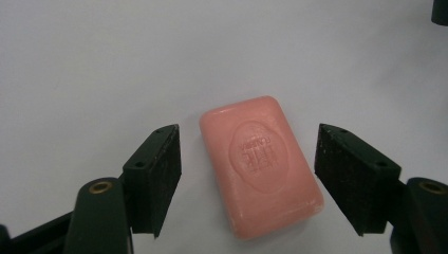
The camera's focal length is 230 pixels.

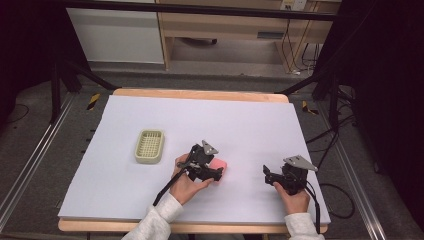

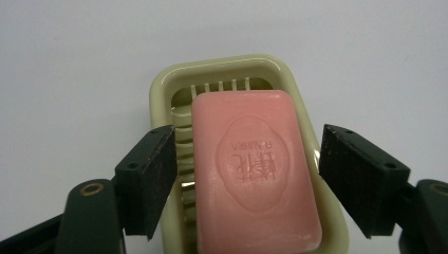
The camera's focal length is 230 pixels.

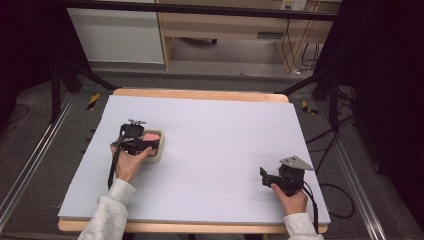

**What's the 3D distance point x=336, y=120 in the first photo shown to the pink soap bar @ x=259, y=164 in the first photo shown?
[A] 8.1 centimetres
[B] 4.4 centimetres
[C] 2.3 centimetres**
[A] 8.1 centimetres

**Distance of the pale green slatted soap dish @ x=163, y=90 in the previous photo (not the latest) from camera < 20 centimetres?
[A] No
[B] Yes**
[B] Yes

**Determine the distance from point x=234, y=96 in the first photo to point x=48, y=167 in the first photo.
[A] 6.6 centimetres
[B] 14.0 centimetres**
[B] 14.0 centimetres

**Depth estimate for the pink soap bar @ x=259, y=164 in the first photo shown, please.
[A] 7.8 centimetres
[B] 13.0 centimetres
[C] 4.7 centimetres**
[B] 13.0 centimetres

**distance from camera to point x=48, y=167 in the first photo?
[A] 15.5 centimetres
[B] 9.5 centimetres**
[A] 15.5 centimetres

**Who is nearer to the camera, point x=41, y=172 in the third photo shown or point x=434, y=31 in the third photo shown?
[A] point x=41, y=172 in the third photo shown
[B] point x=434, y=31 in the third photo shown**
[A] point x=41, y=172 in the third photo shown

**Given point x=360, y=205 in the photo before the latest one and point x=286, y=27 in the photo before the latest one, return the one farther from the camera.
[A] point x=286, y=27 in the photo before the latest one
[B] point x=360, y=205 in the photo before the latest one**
[A] point x=286, y=27 in the photo before the latest one

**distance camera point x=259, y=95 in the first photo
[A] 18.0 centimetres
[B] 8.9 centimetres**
[A] 18.0 centimetres

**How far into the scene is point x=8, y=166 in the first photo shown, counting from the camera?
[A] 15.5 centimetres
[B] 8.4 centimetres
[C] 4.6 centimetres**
[A] 15.5 centimetres

